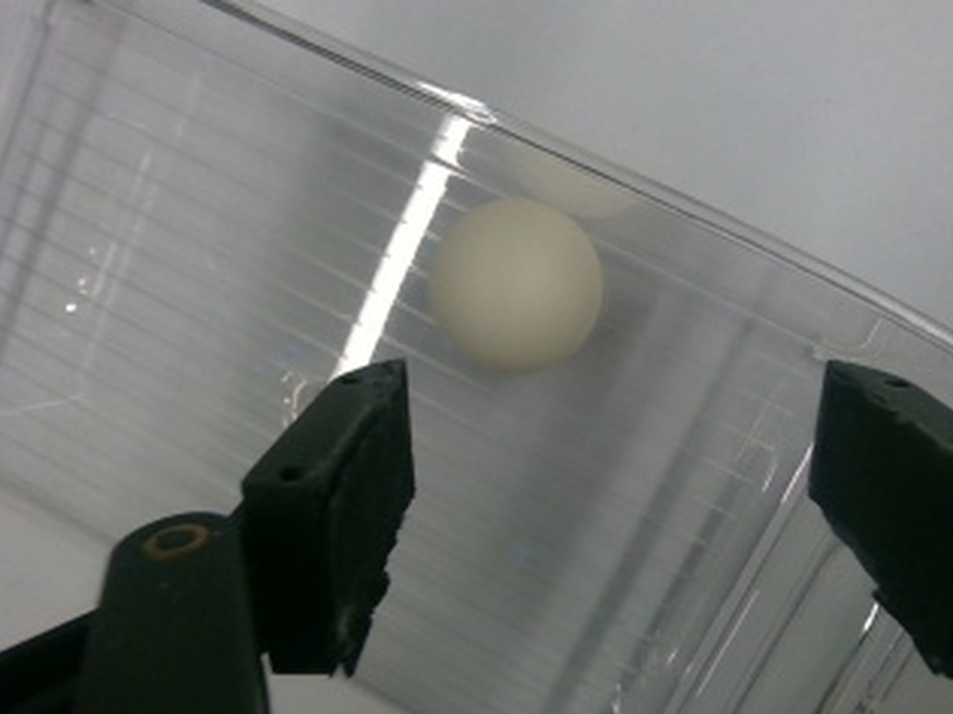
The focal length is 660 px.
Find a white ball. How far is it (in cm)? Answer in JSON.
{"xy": [515, 291], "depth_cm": 16.0}
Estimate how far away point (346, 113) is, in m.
0.183
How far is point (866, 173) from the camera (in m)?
0.168
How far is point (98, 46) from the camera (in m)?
0.190
